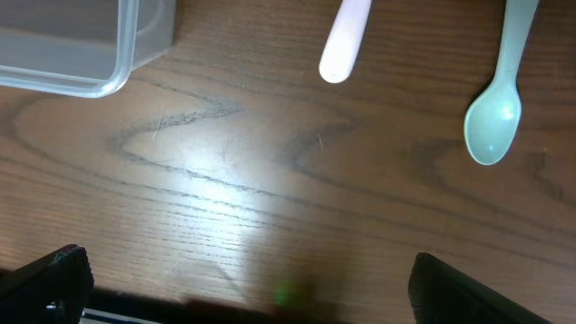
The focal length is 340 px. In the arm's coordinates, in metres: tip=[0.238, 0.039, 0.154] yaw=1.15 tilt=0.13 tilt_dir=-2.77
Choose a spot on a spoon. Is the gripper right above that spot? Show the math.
Spoon: pixel (494, 112)
Spot straight below the gripper: (267, 124)
Offset right in the image ≈ 0.148 m
Offset up in the image ≈ 0.016 m
Image right, in the arm's axes = (cos(yaw), sin(yaw)) = (cos(1.15), sin(1.15)) = (0.408, 0.913)
Image up, in the arm's axes = (-sin(yaw), cos(yaw)) = (-0.913, 0.408)
Move = offset right · image right + offset up · image up = 0.148 · (0.408, 0.913) + 0.016 · (-0.913, 0.408) = (0.046, 0.142) m
Goal = tip + move = (0.238, 0.039) + (0.046, 0.142) = (0.284, 0.181) m
Distance to move = √(0.046² + 0.142²) = 0.149 m
Lined up (within 0.02 m)? 0.149 ≥ 0.02, so no
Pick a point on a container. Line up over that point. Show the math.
Container: pixel (48, 27)
Spot straight below the gripper: (267, 124)
Offset right in the image ≈ -0.160 m
Offset up in the image ≈ 0.067 m
Image right, in the arm's axes = (cos(yaw), sin(yaw)) = (cos(1.15), sin(1.15)) = (0.408, 0.913)
Image up, in the arm's axes = (-sin(yaw), cos(yaw)) = (-0.913, 0.408)
Move = offset right · image right + offset up · image up = -0.160 · (0.408, 0.913) + 0.067 · (-0.913, 0.408) = (-0.126, -0.119) m
Goal = tip + move = (0.238, 0.039) + (-0.126, -0.119) = (0.112, -0.080) m
Distance to move = √((-0.126)² + (-0.119)²) = 0.173 m
Lined up to begin with (within 0.02 m)? 0.173 ≥ 0.02, so no
